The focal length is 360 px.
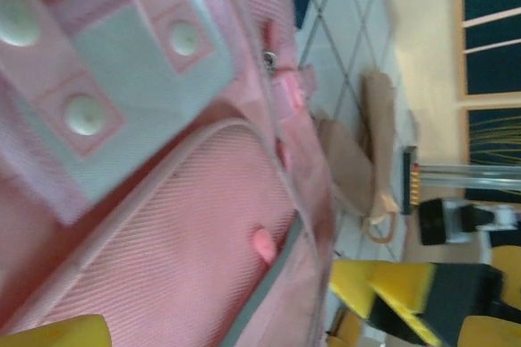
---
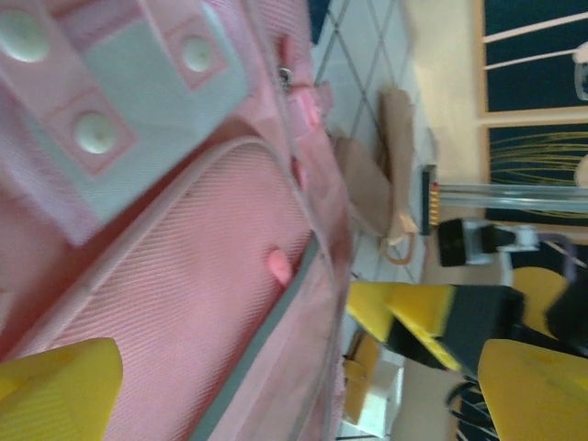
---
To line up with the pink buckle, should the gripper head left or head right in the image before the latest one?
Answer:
left
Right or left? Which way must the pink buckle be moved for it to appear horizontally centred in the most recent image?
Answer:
right
